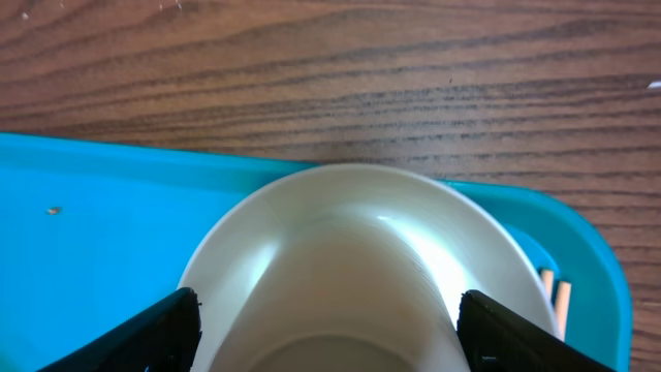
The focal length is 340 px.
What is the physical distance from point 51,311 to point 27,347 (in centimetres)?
2.1

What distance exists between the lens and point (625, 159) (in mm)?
141

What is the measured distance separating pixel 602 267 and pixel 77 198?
0.754ft

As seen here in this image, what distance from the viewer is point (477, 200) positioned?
0.134m

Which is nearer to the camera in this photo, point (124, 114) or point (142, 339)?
point (142, 339)

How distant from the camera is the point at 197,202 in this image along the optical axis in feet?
0.511

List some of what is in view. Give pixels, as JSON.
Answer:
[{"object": "cup", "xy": [362, 259]}]

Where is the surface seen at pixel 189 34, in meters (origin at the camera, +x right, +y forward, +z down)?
(-0.067, 0.162, -0.073)

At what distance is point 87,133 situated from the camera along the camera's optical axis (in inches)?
6.51

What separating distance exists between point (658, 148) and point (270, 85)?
0.170 m

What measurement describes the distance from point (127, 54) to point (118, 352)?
0.154 m

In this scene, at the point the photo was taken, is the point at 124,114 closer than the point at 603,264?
No

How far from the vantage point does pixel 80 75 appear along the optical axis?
16.7 cm

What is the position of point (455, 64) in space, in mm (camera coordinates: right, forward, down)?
(57, 149, -54)

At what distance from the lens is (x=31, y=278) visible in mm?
163

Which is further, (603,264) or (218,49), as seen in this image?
(218,49)

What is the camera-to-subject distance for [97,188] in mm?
161

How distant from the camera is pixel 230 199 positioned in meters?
0.154
